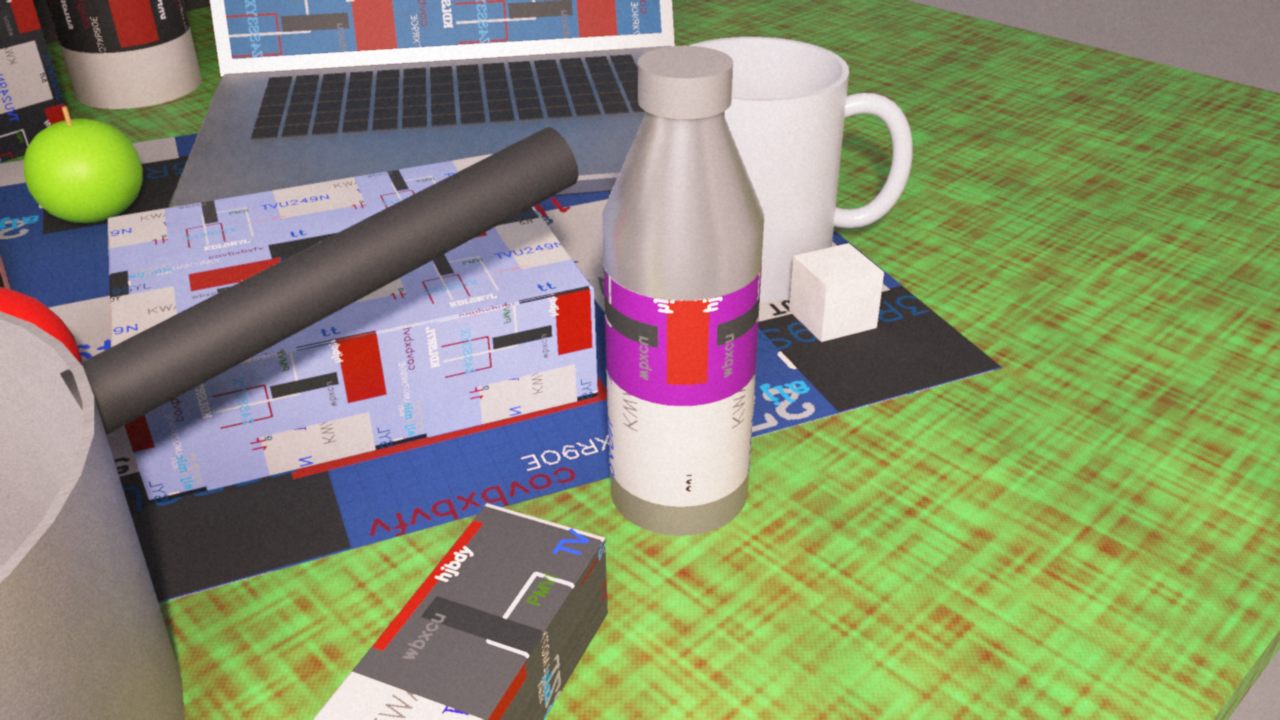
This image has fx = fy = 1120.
The laptop at 416,87 sits 31 inches from the camera.
The distance between the lens and the cube at 835,292 is 21 inches.
From the lens, the bottle at 682,302 is about 15 inches away.
Of the spot at pixel 855,162 and the spot at pixel 39,312, the more distant from the viewpoint is the spot at pixel 855,162.
